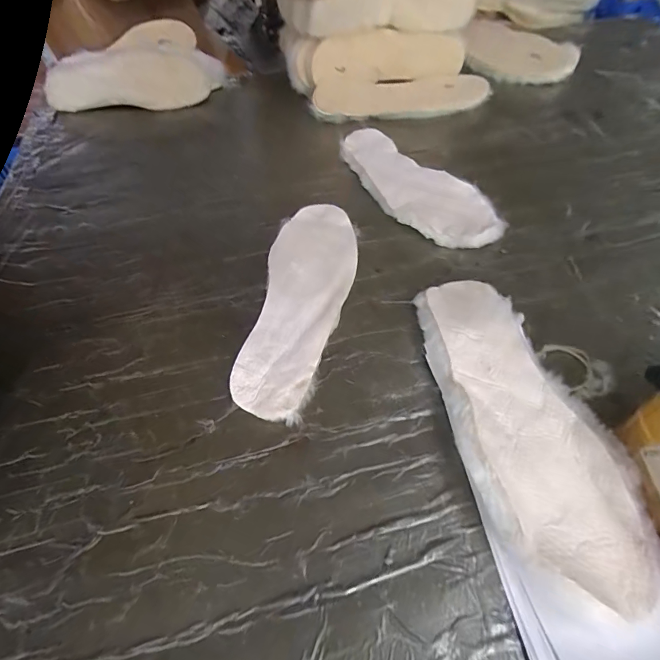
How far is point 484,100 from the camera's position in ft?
2.082

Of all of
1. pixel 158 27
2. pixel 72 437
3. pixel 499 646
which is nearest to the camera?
pixel 499 646

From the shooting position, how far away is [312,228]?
469mm

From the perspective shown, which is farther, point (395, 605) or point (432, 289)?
point (432, 289)

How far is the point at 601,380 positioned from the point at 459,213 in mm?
232

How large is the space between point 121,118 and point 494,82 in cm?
64.1

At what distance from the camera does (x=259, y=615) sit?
0.253m

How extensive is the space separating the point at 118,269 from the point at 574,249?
20.09 inches

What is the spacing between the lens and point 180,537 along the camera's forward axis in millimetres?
281

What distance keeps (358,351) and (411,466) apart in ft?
0.377

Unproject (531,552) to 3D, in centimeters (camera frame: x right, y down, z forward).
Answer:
(12.2, 13.4, 24.3)

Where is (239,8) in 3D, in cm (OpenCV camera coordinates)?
(-18.1, -64.5, 80.7)

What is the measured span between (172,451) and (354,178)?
16.32 inches

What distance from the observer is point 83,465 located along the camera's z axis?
0.315 meters

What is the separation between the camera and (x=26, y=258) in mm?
469

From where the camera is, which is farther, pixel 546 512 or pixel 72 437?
pixel 72 437

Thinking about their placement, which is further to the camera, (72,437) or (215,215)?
(215,215)

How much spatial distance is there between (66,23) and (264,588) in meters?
1.404

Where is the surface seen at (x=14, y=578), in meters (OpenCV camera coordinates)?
(-0.210, 0.165, 0.268)

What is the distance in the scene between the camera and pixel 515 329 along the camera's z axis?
1.132 ft

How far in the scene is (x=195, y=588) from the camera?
0.263 meters

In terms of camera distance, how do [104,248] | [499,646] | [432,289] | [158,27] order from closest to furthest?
[499,646] → [432,289] → [104,248] → [158,27]

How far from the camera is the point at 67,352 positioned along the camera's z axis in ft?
1.268
